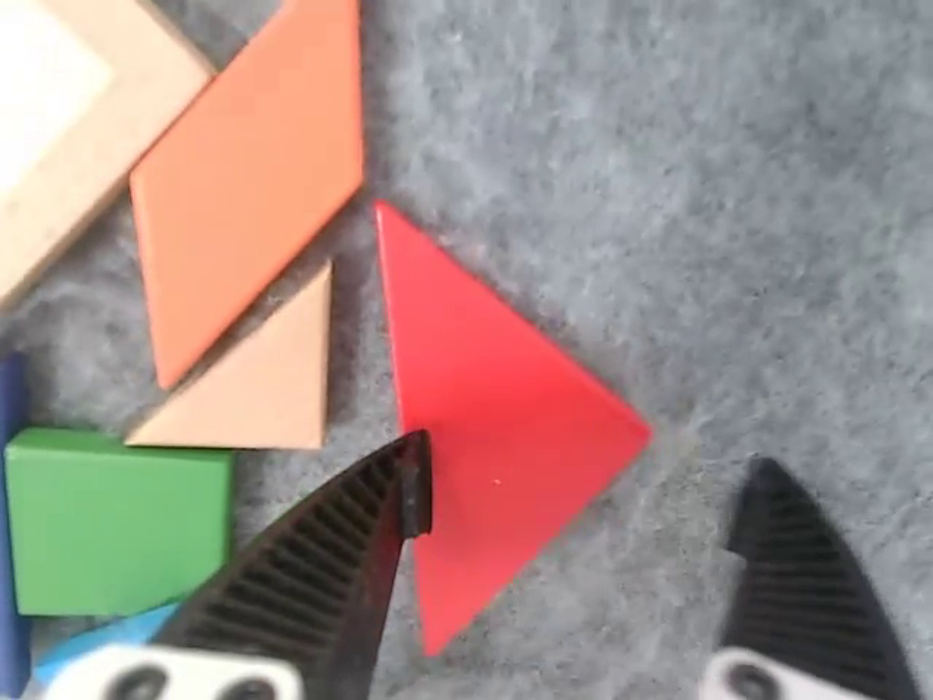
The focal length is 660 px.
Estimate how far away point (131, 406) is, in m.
0.121
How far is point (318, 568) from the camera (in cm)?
9.0
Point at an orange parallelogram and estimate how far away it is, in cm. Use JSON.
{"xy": [250, 175], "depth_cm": 10.3}
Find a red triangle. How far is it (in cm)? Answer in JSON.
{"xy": [496, 423], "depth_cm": 12.5}
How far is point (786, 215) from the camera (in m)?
0.131
